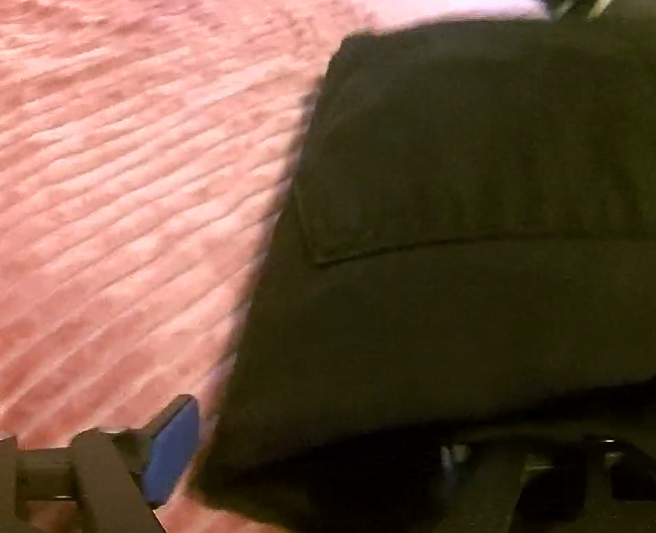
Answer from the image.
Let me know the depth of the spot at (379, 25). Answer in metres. Approx. 0.425 metres
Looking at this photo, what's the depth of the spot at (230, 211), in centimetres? Approx. 23.5 centimetres
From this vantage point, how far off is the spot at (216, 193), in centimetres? Approx. 24.0 centimetres
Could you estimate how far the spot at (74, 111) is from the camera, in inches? Approx. 9.5 inches
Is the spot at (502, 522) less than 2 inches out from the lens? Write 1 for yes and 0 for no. 0
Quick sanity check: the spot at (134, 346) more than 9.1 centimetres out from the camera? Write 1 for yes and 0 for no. 1
